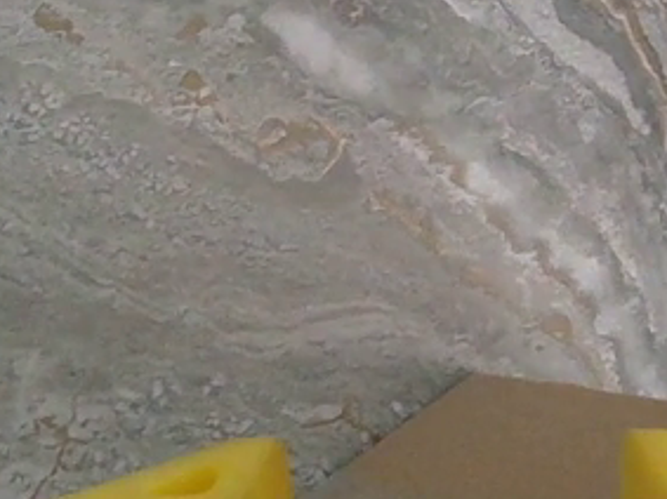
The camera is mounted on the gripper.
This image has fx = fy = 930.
Operator: Report the depth value at pixel [432, 295].
Robot: I'd say 24.4 cm.
Operator: Say the depth of pixel [404, 3].
Robot: About 24.4 cm from the camera.
Operator: What's the 3D distance pixel [34, 184] to pixel [20, 297]?
Robot: It comes to 2.5 cm.
Operator: Guess how far pixel [20, 297] is from the lens.
Robot: Roughly 21.5 cm.
Operator: Depth to pixel [36, 358], please.
Robot: Close to 21.6 cm.
